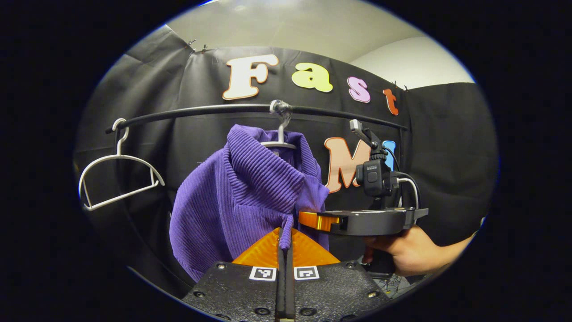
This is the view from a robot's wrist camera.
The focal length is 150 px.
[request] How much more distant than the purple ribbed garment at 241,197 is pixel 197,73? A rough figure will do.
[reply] 34 cm
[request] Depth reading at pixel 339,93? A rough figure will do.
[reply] 64 cm
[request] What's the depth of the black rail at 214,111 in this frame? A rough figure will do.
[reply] 20 cm
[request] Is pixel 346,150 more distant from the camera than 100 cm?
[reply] No
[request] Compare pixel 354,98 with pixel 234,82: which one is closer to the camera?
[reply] Pixel 234,82
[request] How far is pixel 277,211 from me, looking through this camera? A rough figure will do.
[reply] 14 cm
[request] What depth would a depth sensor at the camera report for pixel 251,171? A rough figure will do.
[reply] 14 cm
